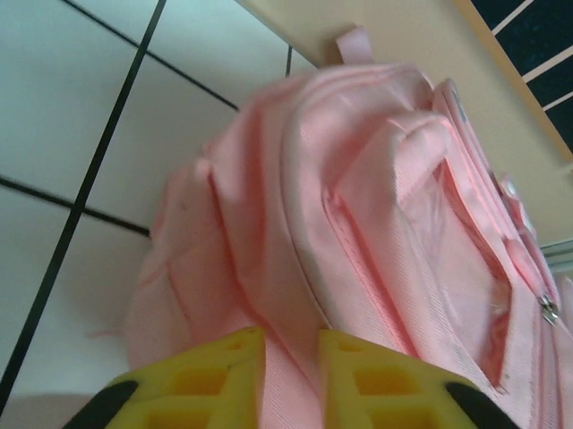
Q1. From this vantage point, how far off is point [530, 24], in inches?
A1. Around 12.0 inches

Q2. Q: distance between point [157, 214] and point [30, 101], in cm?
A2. Around 6.9 centimeters

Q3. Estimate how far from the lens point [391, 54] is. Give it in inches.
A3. Around 13.0 inches

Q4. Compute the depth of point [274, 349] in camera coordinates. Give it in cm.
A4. Around 9.5 centimeters

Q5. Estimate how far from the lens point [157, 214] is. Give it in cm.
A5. Around 16.3 centimeters

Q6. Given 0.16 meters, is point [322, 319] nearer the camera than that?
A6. Yes

